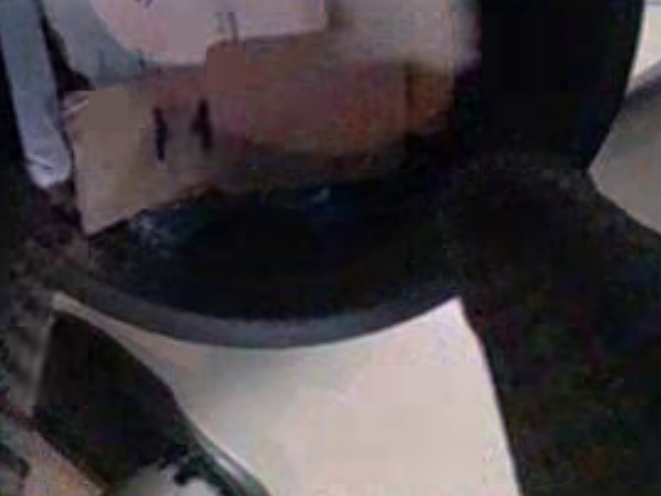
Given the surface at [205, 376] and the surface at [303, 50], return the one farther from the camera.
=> That's the surface at [205, 376].
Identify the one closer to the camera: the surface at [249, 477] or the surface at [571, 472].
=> Looks like the surface at [571, 472].
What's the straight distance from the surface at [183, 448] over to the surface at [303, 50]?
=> 10.0 in
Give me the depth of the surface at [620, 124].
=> Around 15.7 in.
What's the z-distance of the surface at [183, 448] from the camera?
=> The camera is 22.1 in from the surface at [183, 448].
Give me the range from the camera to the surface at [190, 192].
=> It's about 16.4 in away.
